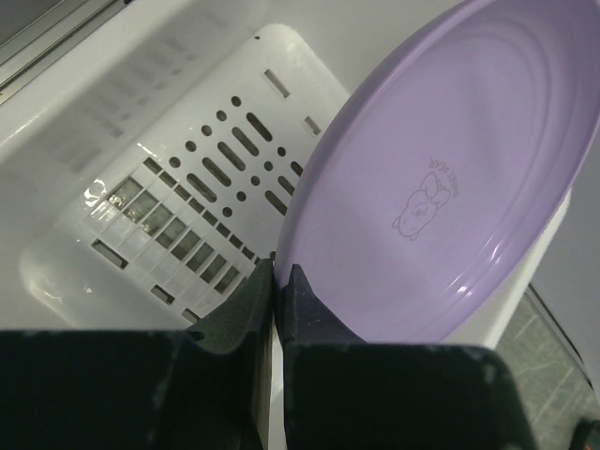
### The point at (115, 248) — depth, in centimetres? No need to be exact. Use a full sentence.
Looking through the camera, the point at (115, 248) is about 26 centimetres away.

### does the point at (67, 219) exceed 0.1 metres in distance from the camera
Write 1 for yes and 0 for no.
1

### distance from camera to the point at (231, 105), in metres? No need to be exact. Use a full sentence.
In this image, the depth of the point at (231, 105) is roughly 0.30 metres.

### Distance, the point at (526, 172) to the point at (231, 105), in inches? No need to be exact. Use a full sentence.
The vector from the point at (526, 172) to the point at (231, 105) has a length of 9 inches.

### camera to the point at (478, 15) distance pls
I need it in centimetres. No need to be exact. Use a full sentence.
The point at (478, 15) appears at a camera distance of 13 centimetres.

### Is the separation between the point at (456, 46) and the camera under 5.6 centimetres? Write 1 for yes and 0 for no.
0

